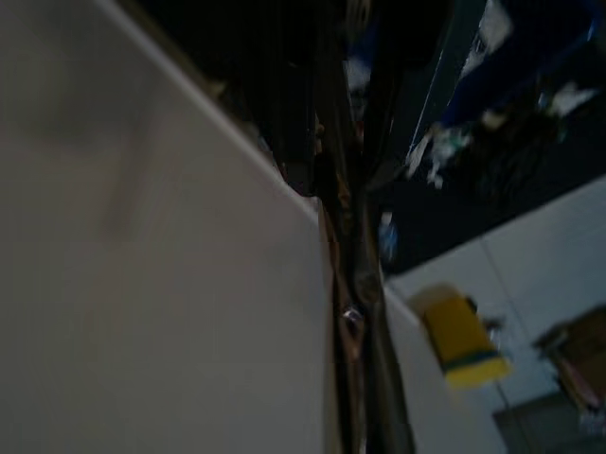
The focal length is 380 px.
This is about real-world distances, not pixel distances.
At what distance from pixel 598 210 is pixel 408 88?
4.495 feet

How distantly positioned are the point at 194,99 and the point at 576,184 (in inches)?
40.30

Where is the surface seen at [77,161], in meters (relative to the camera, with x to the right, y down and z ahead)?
(-0.219, -0.068, 0.363)

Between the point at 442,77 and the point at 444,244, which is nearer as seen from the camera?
the point at 442,77

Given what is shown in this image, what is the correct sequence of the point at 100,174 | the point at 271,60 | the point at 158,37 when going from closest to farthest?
1. the point at 271,60
2. the point at 100,174
3. the point at 158,37

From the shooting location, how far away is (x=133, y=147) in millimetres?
441

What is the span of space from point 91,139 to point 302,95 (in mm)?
398

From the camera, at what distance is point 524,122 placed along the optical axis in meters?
0.806

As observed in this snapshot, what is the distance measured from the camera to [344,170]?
9.7 cm

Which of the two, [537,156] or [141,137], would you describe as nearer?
[141,137]

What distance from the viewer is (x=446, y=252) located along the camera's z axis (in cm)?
111.9

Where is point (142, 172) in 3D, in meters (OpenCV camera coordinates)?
(-0.184, -0.068, 0.431)

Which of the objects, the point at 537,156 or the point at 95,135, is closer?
the point at 95,135

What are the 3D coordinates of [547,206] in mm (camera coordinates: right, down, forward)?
(712, -71, 1072)

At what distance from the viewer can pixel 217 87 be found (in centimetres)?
71.1

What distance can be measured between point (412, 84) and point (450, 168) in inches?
36.44

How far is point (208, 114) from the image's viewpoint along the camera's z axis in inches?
26.16

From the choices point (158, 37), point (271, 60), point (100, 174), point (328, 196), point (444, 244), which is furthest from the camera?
point (444, 244)

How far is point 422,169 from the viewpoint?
0.910m

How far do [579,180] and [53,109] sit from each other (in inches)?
47.12

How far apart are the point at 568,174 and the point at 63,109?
1140 mm

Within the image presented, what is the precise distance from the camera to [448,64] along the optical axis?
0.065 metres

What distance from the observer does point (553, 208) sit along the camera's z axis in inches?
42.51
